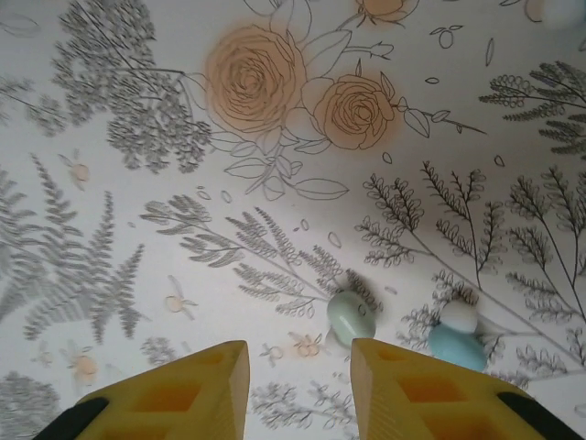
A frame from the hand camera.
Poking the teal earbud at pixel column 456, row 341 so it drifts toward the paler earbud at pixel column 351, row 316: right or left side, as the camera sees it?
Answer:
right
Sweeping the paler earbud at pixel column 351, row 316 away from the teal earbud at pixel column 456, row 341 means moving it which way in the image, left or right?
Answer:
left
